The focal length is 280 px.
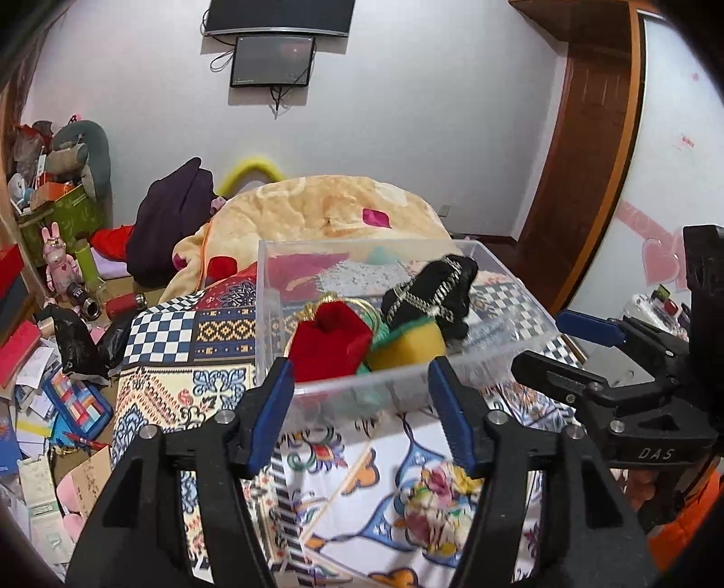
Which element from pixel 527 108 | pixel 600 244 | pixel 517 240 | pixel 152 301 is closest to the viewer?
pixel 152 301

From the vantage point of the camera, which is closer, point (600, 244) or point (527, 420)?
point (527, 420)

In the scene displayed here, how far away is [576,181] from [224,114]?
2.35 m

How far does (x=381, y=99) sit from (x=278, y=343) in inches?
60.90

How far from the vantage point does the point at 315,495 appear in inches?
6.09

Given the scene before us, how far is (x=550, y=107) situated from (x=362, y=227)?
222.3 centimetres

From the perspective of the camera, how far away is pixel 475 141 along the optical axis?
1.61 metres

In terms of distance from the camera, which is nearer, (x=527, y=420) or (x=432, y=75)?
(x=527, y=420)

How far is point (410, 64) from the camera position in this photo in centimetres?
117.9

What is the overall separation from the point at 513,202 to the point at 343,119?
1.59 m

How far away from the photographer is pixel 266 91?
3.576ft

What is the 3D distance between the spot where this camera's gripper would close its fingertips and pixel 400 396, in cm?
7.3

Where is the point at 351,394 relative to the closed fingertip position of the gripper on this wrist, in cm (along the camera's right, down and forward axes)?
(-0.7, 2.7, 3.0)

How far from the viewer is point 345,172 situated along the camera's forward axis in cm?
152.3

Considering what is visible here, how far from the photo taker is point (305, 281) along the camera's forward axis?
0.29 meters

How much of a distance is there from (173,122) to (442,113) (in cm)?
157.4

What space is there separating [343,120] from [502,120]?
3.871 ft

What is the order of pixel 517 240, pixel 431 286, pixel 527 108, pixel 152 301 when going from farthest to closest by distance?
pixel 517 240 → pixel 527 108 → pixel 152 301 → pixel 431 286

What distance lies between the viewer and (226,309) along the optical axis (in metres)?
0.28

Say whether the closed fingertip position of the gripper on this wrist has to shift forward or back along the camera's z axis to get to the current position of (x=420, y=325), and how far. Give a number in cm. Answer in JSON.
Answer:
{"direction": "forward", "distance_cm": 4.9}

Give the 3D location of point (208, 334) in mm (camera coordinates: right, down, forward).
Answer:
(-157, 43, 251)

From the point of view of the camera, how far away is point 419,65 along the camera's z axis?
1.20 m

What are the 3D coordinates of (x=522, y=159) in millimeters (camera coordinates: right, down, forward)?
(1300, -1078, 1804)

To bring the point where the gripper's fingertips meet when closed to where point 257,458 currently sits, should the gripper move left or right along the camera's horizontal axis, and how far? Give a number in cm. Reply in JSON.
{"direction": "left", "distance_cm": 2.9}

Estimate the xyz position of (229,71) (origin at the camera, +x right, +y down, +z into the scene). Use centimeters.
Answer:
(-67.3, -111.4, 95.0)

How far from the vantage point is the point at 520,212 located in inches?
84.47

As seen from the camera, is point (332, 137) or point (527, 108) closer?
point (332, 137)
